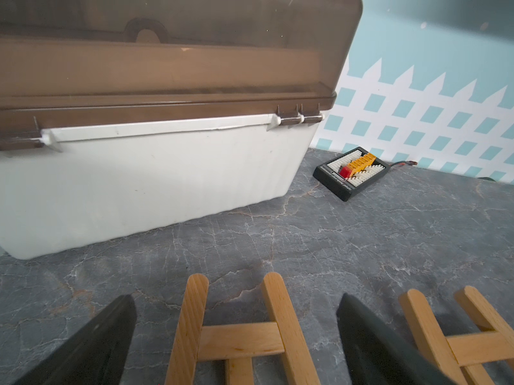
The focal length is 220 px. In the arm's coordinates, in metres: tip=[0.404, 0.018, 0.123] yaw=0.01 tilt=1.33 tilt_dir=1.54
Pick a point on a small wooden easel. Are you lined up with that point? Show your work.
Small wooden easel: at (230, 342)
Spot straight below the gripper: (215, 359)
Offset right in the picture ~ 0.010 m
Offset up in the picture ~ 0.010 m
Picture right, in the arm's axes = (cos(yaw), sin(yaw)) = (cos(0.01), sin(0.01)) = (1.000, 0.010)
Picture up, in the arm's axes = (-sin(yaw), cos(yaw)) = (-0.010, 1.000)
Move = offset right * picture right + offset up * picture up = 0.010 * (1.000, 0.010) + 0.010 * (-0.010, 1.000) = (0.010, 0.010) m
New position = tip + move = (0.404, 0.018) + (0.010, 0.010) = (0.414, 0.028) m
Length of the move = sqrt(0.010**2 + 0.010**2) = 0.014 m
Lined up (within 0.02 m)? 0.014 < 0.02, so yes
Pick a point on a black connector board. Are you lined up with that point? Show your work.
Black connector board: at (339, 185)
Spot straight below the gripper: (215, 359)
Offset right in the picture ~ 0.177 m
Offset up in the picture ~ 0.210 m
Picture right, in the arm's axes = (cos(yaw), sin(yaw)) = (cos(0.01), sin(0.01)) = (1.000, 0.010)
Picture up, in the arm's axes = (-sin(yaw), cos(yaw)) = (-0.010, 1.000)
Move = offset right * picture right + offset up * picture up = 0.177 * (1.000, 0.010) + 0.210 * (-0.010, 1.000) = (0.175, 0.212) m
New position = tip + move = (0.404, 0.018) + (0.175, 0.212) = (0.579, 0.230) m
Length of the move = sqrt(0.175**2 + 0.212**2) = 0.275 m
Lined up (within 0.02 m)? 0.275 >= 0.02, so no
